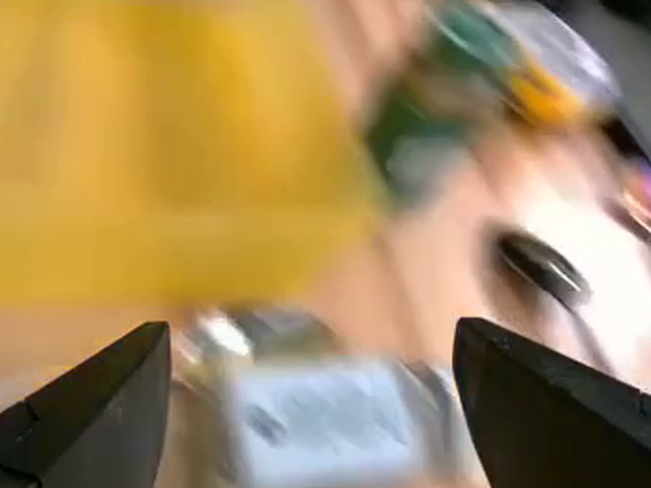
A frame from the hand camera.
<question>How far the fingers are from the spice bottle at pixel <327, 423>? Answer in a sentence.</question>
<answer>Measured from the fingertips, the spice bottle at pixel <327, 423> is 4 in away.</answer>
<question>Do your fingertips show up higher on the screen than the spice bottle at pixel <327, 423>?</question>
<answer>Yes.</answer>
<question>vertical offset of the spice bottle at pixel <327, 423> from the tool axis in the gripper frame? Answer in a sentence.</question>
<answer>The TCP, moving up or down in the end effector's frame to center on the spice bottle at pixel <327, 423>, needs to go 3 in down.</answer>
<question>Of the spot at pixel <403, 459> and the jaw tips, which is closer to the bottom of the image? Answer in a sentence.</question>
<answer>The spot at pixel <403, 459> is closer to the bottom edge than the jaw tips.</answer>
